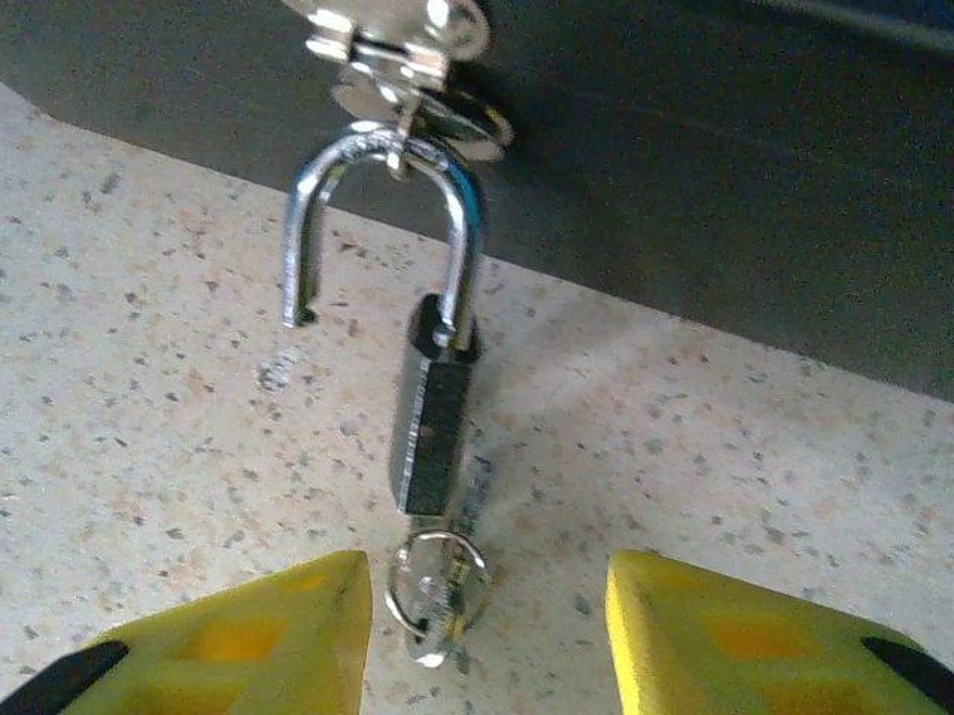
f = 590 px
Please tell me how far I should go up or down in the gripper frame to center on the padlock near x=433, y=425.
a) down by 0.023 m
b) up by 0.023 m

b

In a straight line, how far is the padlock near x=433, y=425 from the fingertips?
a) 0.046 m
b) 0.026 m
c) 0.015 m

b

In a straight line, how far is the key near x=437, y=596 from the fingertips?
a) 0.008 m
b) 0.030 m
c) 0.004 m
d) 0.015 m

b

